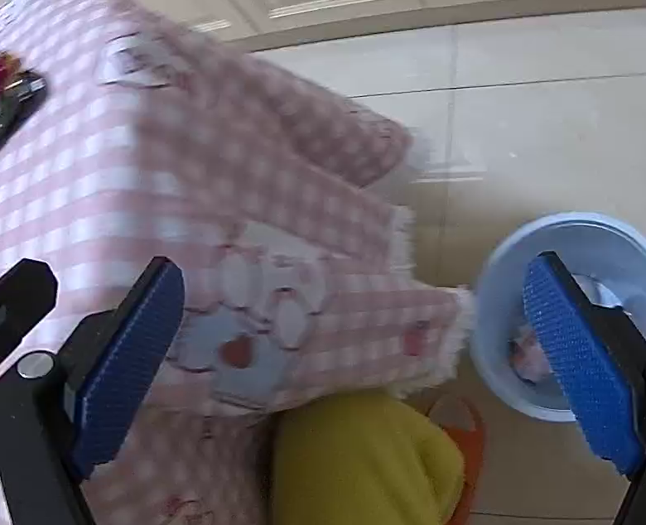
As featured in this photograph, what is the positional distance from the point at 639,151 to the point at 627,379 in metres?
0.880

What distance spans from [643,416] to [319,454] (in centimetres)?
34.2

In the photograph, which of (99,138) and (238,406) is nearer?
(99,138)

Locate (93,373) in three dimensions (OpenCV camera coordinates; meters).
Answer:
(-0.039, 0.021, 0.081)

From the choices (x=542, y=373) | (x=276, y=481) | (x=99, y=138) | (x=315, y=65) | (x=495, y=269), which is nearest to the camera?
(x=99, y=138)

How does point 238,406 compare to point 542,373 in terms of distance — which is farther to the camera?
point 542,373

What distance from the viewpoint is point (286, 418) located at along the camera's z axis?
413 mm

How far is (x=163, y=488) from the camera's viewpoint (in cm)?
26.4

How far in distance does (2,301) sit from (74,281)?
99 mm

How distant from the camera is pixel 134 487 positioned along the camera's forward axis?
24.2 centimetres

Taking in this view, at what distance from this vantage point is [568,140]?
0.832m

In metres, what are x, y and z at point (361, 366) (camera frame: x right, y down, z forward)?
(0.024, 0.067, 0.324)

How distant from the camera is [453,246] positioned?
889mm

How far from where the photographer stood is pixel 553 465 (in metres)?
0.724

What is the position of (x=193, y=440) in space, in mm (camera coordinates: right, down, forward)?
(-78, 113, 297)

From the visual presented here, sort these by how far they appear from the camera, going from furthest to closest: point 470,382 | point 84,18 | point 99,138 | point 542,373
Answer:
point 470,382 > point 542,373 > point 84,18 > point 99,138

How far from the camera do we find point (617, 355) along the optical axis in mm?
79

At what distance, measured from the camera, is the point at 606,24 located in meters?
0.826

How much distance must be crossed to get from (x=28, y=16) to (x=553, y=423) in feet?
2.860

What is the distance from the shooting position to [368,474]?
0.368m

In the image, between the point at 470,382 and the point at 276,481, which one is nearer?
the point at 276,481

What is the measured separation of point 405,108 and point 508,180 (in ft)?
0.892

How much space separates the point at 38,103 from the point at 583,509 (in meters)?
0.878
